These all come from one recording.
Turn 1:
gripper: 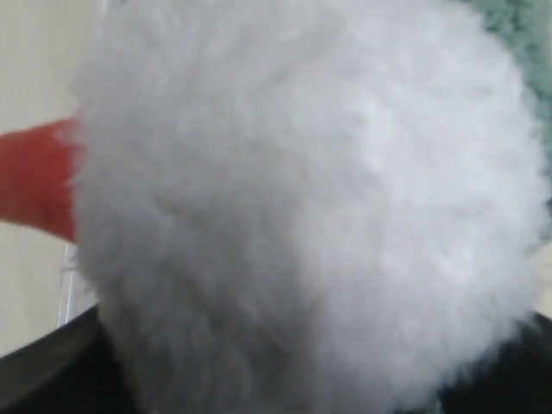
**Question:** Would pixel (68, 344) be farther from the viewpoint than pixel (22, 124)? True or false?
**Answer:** false

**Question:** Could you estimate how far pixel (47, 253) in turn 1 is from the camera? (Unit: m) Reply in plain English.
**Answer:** The camera is 0.237 m from pixel (47, 253) in turn 1.

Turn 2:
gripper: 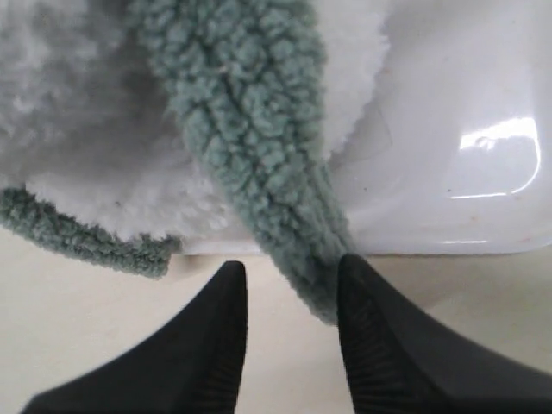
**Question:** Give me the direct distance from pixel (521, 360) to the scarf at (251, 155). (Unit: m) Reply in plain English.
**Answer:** Estimated: 0.125 m.

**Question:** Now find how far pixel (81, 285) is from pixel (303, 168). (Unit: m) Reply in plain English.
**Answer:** It comes to 0.245 m.

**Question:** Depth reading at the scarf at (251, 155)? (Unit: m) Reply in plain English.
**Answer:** The scarf at (251, 155) sits about 0.091 m away.

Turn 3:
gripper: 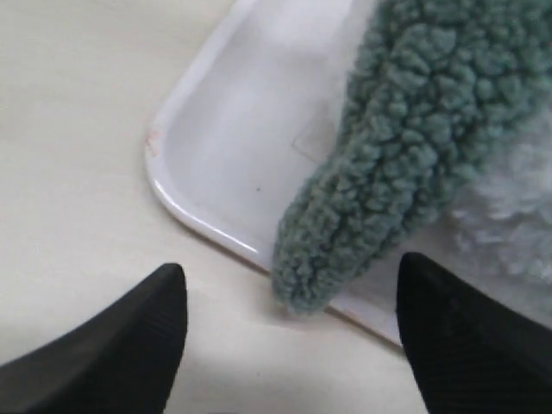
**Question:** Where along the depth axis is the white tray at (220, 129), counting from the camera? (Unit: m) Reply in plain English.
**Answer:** I'd say 0.172 m.

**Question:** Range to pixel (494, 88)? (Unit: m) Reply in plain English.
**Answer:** About 0.075 m from the camera.

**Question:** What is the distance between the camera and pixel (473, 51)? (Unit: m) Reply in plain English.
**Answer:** Maybe 0.073 m.

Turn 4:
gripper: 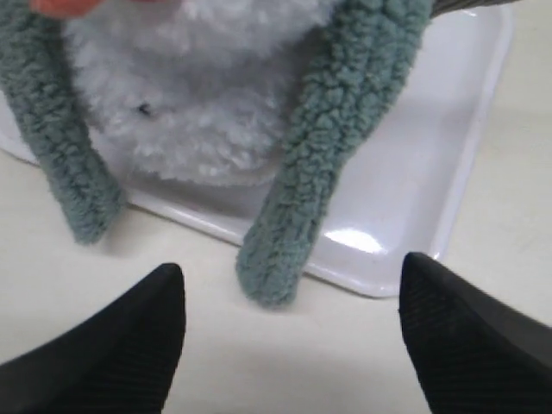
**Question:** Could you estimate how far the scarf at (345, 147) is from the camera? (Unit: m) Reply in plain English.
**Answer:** Around 0.139 m.

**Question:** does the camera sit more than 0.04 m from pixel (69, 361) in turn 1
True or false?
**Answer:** true

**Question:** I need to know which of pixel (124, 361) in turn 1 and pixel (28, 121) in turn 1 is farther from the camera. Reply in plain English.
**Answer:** It would be pixel (28, 121) in turn 1.

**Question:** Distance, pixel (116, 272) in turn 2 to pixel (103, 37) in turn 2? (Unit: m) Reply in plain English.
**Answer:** The distance is about 0.218 m.

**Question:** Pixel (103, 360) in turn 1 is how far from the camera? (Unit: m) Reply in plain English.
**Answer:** The camera is 0.076 m from pixel (103, 360) in turn 1.

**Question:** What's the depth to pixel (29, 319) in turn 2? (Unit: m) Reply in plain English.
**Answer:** That's 0.321 m.

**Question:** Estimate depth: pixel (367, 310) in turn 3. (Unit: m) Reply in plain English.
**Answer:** Maybe 0.157 m.

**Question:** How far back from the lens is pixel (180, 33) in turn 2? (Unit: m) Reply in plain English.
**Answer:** 0.079 m.

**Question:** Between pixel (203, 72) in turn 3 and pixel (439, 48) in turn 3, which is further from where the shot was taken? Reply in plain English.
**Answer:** That would be pixel (203, 72) in turn 3.

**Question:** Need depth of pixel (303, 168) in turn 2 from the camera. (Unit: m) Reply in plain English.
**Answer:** It's about 0.094 m away.

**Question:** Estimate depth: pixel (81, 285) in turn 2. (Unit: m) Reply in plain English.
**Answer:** Approximately 0.286 m.

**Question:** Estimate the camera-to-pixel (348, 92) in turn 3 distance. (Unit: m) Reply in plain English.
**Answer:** About 0.092 m.

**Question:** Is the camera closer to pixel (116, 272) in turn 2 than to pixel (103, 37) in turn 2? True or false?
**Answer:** false

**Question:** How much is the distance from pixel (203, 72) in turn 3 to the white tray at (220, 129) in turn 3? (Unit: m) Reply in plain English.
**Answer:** Roughly 0.026 m.

